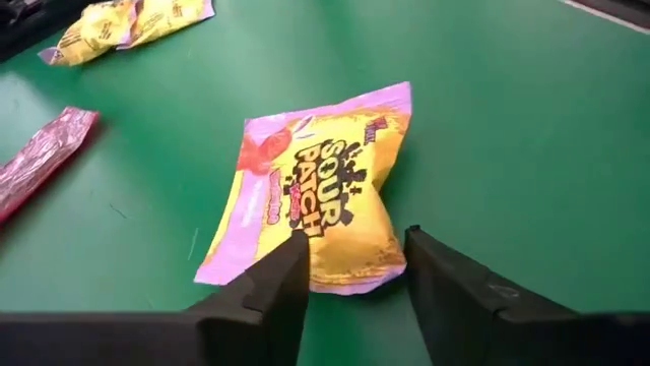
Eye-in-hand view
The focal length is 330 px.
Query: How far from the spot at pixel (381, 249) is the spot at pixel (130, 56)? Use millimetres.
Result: 264
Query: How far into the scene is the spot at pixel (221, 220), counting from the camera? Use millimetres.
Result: 128
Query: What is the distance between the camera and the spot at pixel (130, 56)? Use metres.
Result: 0.256
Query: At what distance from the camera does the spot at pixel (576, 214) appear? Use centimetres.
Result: 9.8
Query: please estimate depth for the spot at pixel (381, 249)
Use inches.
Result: 3.7
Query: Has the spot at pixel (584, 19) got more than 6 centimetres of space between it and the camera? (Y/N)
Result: Y
